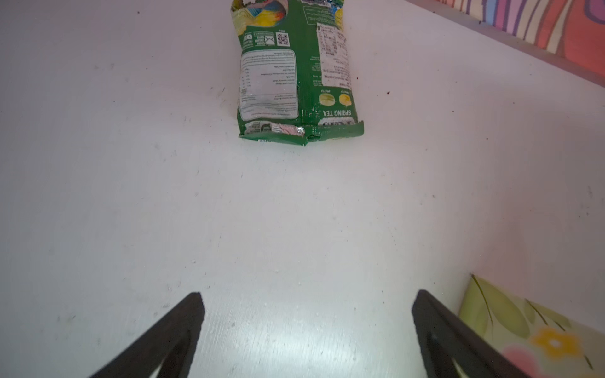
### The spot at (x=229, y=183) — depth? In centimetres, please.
Approx. 22.6 cm

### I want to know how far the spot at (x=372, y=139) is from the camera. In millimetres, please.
Approx. 256 mm

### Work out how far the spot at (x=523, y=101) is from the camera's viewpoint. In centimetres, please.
Approx. 29.9 cm

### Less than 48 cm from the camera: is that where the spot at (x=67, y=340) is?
Yep

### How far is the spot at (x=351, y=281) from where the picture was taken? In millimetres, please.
Approx. 246 mm

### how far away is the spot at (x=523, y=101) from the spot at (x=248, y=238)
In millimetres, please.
Approx. 412 mm

